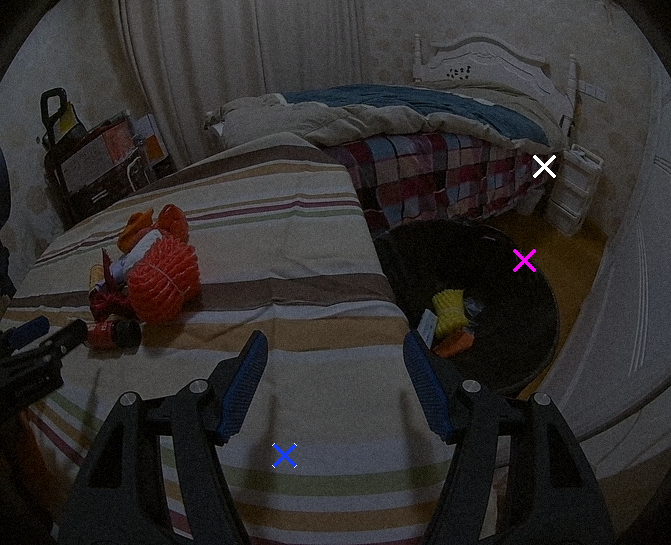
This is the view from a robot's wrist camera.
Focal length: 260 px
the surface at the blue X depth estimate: 106 millimetres
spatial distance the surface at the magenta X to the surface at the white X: 1346 millimetres
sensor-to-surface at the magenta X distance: 299 millimetres
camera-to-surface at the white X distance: 1051 millimetres
